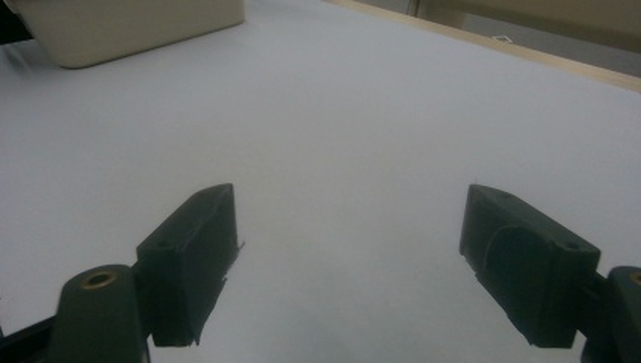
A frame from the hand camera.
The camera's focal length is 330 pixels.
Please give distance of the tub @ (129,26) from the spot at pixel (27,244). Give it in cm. Estimated: 28.3 cm.
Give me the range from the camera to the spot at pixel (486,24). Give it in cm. Roughly 201.0 cm from the viewpoint.
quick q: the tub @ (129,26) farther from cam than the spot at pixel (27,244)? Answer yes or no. Yes
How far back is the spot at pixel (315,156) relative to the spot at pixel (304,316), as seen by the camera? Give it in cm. Estimated 9.0 cm.
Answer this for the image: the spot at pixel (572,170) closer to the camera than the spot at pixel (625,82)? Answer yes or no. Yes
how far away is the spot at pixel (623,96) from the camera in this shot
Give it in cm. The spot at pixel (623,96) sits about 32.4 cm away.
